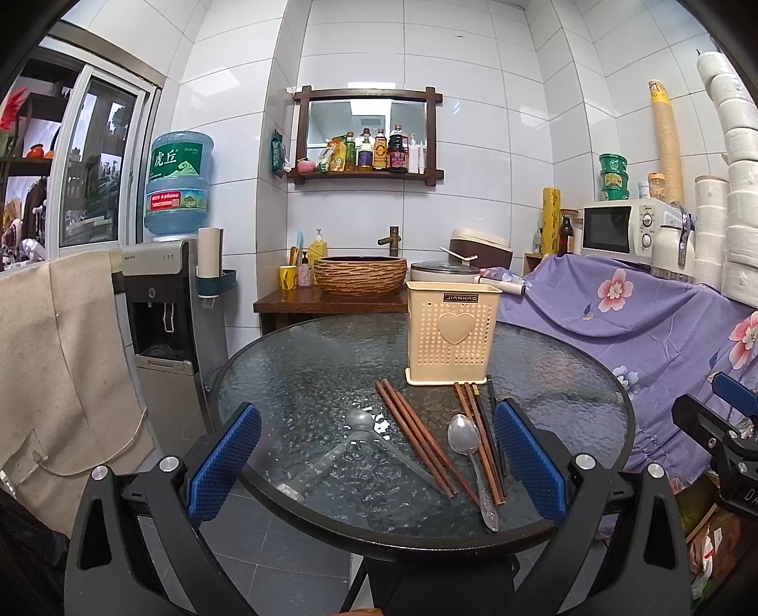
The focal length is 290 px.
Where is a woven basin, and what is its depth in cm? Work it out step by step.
Pixel: (356, 276)
Opposite edges: (314, 276), (404, 276)
Apparent size = 404 − 314 = 90 px
Actual size ≈ 35.2 cm
Depth = focal length × actual size / apparent size = 290 × 35.2 / 90 = 113.4 cm
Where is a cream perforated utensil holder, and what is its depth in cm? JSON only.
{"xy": [451, 323], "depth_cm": 42.2}
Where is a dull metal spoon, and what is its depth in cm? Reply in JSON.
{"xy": [462, 430], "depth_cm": 30.5}
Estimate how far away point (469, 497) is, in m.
0.227
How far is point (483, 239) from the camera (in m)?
1.214
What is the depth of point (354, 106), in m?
1.234
